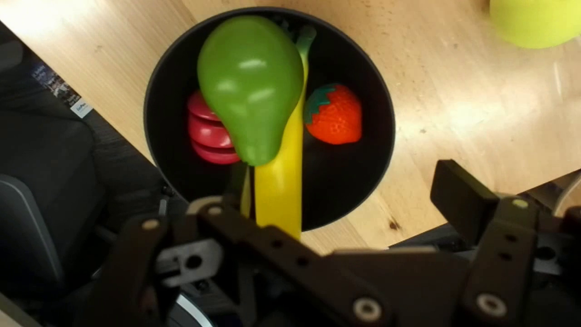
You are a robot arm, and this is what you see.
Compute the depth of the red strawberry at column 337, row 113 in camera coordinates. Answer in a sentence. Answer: The red strawberry at column 337, row 113 lies at roughly 23.8cm from the camera.
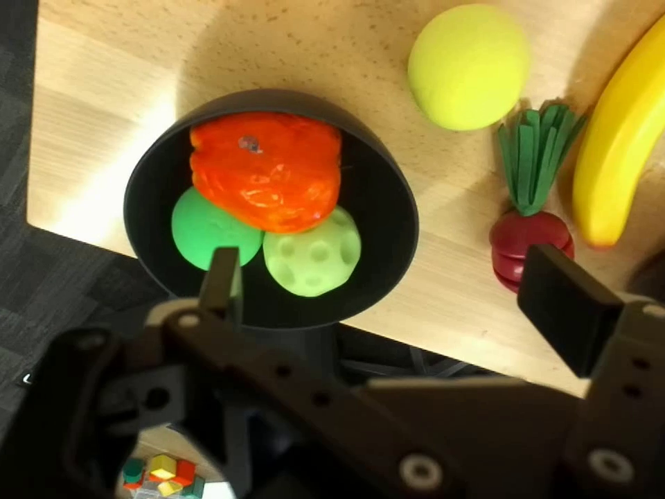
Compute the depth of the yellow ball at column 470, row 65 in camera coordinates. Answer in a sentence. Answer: The yellow ball at column 470, row 65 lies at roughly 23.8cm from the camera.
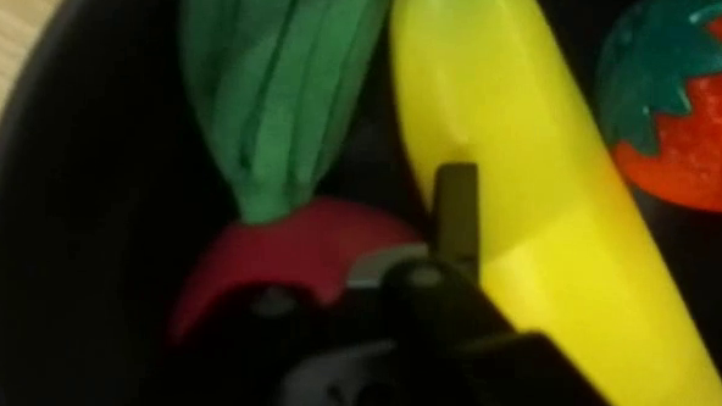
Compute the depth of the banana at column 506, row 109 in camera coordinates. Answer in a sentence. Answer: The banana at column 506, row 109 lies at roughly 14.8cm from the camera.
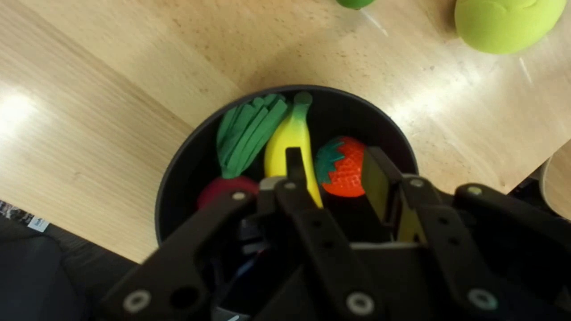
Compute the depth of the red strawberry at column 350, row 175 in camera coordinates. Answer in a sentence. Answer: The red strawberry at column 350, row 175 lies at roughly 22.5cm from the camera.
